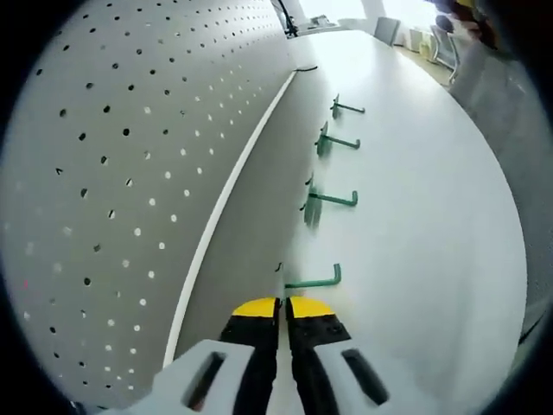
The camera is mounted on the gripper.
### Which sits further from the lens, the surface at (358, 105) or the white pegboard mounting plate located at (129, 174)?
The surface at (358, 105).

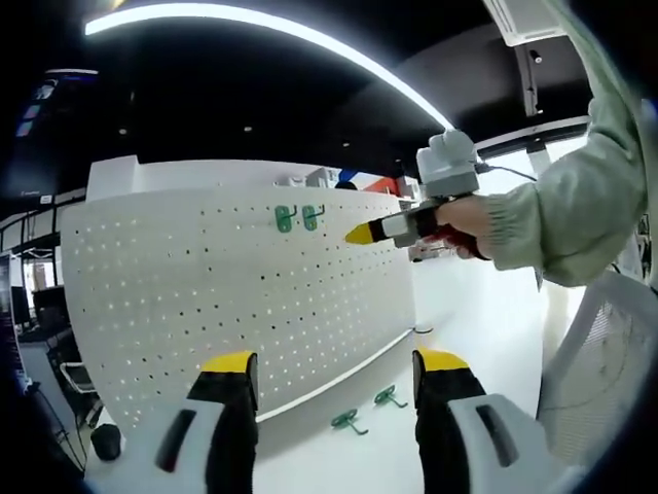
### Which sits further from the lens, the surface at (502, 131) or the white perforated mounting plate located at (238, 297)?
The surface at (502, 131).

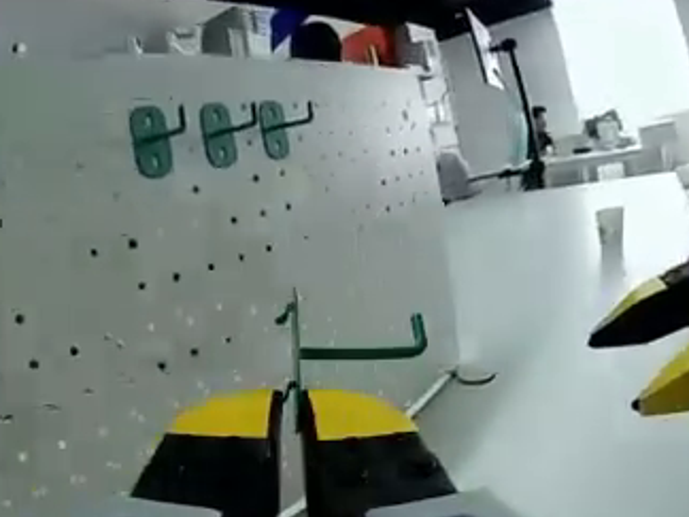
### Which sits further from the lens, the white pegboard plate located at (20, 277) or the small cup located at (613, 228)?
The small cup.

